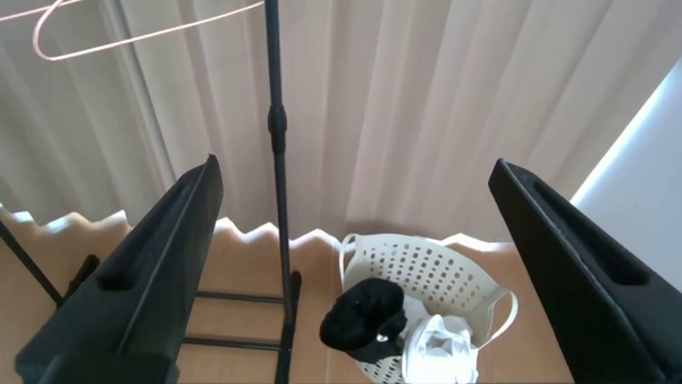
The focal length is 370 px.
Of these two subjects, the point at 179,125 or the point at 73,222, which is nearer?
the point at 179,125

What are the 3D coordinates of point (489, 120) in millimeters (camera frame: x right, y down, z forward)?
(436, -209, 1088)

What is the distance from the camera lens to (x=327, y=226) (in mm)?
1479

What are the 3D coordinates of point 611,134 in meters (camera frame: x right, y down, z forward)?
(0.811, -0.173, 1.117)

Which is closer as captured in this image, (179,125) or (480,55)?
(480,55)

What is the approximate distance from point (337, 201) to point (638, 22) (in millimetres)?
962

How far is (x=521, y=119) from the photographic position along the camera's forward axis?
1.08 meters

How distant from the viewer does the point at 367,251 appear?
1138 mm

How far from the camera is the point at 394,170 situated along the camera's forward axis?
1.24m

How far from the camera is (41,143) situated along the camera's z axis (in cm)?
116.8

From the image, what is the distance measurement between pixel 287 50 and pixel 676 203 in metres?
1.07

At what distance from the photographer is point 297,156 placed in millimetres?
1199

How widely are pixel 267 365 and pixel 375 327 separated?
44.9 cm

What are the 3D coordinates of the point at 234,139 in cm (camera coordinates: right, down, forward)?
(-33.4, -16.7, 114.9)

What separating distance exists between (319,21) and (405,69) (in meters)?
0.26

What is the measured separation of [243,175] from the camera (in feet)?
4.14

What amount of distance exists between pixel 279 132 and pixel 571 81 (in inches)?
32.37

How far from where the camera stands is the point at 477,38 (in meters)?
0.91

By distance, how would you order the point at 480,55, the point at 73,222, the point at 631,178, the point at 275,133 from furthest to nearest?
1. the point at 73,222
2. the point at 631,178
3. the point at 480,55
4. the point at 275,133

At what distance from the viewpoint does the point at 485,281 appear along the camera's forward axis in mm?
1058

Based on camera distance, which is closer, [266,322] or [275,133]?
[275,133]

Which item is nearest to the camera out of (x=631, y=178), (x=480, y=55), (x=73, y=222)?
(x=480, y=55)

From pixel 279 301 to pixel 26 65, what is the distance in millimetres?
1025
